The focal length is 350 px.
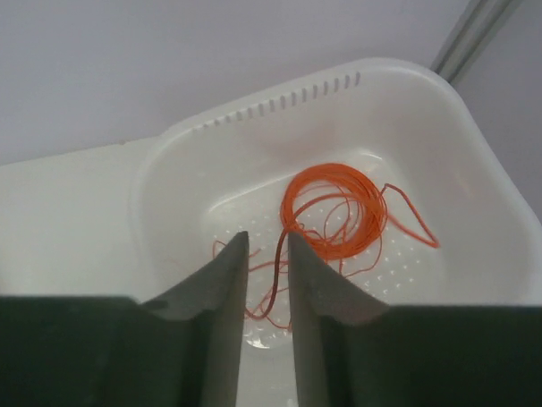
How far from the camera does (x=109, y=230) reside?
0.473 metres

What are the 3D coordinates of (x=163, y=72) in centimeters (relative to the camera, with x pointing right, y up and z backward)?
(-12.4, 15.1, -40.0)

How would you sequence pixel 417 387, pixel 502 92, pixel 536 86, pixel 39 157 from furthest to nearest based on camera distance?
pixel 39 157
pixel 502 92
pixel 536 86
pixel 417 387

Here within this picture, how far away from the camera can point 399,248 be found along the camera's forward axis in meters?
0.450

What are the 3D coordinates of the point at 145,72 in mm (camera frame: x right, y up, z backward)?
(-143, 149, -395)

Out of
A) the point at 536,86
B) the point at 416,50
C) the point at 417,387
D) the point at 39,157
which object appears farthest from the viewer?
the point at 39,157

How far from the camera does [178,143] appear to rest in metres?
0.350

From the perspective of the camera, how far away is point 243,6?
0.338m

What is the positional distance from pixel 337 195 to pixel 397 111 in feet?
0.426

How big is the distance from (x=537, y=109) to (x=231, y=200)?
0.358 m

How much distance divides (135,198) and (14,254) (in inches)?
10.58

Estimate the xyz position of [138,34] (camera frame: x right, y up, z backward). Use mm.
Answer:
(-132, 168, -344)

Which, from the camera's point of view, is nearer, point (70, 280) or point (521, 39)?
point (521, 39)

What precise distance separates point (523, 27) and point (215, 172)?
359 mm

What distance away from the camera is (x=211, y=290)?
0.086 m

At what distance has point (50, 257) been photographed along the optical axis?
0.464 m

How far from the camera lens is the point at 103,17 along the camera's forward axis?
320mm

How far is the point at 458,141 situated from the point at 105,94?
15.85 inches

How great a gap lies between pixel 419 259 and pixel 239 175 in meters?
0.254

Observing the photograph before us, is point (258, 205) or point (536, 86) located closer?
point (536, 86)

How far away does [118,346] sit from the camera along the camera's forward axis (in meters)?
0.036

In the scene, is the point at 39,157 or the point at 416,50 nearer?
the point at 416,50

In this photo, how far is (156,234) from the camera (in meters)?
0.341
